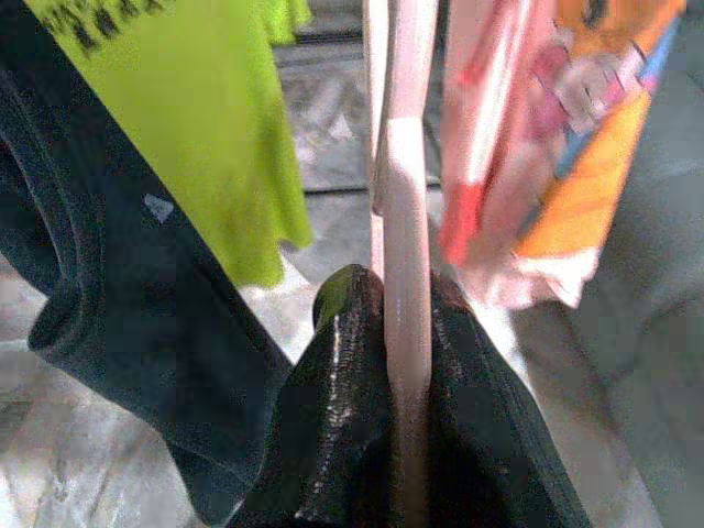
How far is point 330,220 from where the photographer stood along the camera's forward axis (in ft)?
3.36

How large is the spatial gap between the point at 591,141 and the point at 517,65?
0.12m

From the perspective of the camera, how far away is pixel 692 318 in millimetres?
450

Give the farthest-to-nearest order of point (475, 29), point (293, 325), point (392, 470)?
point (293, 325), point (475, 29), point (392, 470)

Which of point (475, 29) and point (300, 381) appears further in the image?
point (475, 29)

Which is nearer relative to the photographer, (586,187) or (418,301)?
(418,301)

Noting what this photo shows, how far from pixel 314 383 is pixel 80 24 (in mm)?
436

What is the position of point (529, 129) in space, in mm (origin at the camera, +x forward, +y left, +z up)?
(477, -195, 138)

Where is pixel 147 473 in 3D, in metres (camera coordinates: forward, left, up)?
(0.742, 0.338, -0.364)

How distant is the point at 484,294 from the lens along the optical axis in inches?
26.47

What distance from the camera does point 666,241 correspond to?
474 millimetres

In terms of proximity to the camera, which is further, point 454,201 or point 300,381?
point 454,201

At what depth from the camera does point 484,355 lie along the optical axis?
6.5 centimetres

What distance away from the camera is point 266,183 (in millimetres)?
685

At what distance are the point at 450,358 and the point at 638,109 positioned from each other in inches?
15.61

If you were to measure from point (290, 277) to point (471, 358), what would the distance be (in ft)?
2.90

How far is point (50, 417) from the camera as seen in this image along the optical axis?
80.0 cm

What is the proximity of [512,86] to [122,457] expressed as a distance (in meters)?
0.82

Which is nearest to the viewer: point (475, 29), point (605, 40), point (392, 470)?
point (392, 470)

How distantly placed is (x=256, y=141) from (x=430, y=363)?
0.60 m

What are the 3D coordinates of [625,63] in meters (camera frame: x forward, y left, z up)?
(0.347, -0.218, 0.153)

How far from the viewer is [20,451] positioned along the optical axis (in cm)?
77.0

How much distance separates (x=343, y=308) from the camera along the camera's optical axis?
0.232 ft
